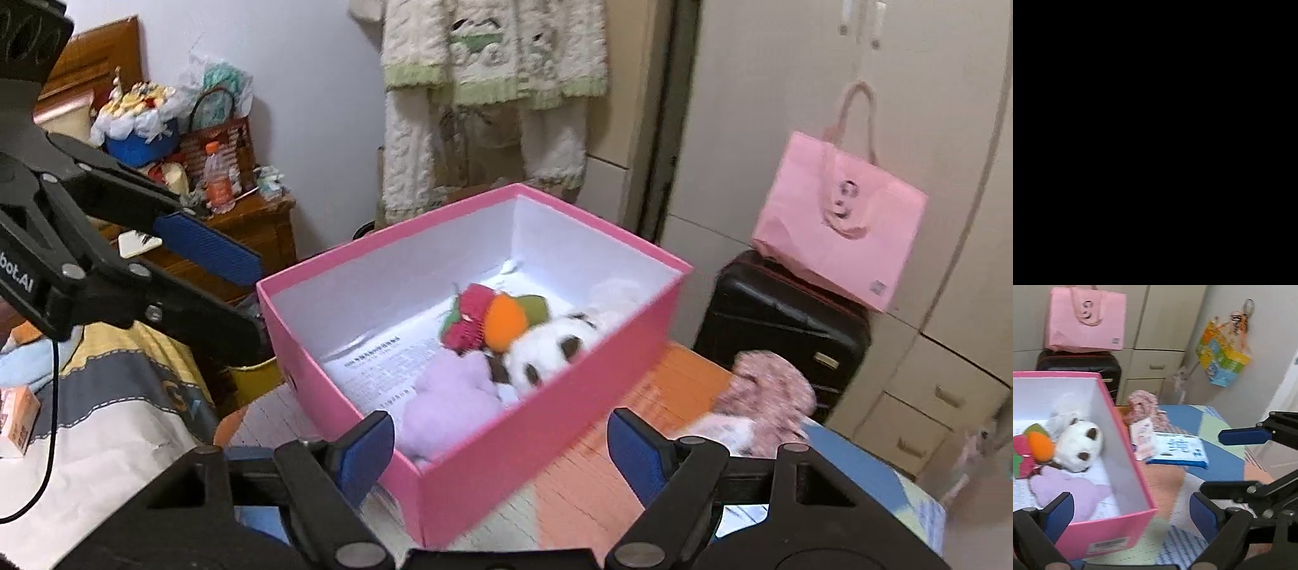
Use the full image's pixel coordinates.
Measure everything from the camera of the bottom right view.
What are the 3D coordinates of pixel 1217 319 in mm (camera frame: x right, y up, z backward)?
(296, 498, -1061)

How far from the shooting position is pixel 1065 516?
12.1cm

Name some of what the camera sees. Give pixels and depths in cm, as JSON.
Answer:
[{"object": "plush toys", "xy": [1059, 459], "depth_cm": 36.0}, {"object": "pink box", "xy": [1113, 533], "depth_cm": 24.7}]

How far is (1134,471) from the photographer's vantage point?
0.993 ft

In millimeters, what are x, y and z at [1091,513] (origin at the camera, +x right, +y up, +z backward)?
(-86, -116, -316)

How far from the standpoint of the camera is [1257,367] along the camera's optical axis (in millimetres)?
1001

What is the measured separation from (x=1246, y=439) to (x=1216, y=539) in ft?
0.64

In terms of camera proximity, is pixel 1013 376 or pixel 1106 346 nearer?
pixel 1013 376

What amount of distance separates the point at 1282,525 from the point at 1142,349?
51.13 inches

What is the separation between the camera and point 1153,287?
107.3 cm

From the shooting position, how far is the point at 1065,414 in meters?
0.41

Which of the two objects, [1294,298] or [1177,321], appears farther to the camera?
[1177,321]

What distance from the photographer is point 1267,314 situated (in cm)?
92.1

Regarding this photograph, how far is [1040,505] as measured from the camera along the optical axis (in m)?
0.32

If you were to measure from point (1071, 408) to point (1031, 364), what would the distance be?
77.5cm

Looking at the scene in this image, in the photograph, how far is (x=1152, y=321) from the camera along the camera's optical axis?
47.43 inches

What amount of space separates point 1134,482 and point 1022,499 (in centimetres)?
17.1
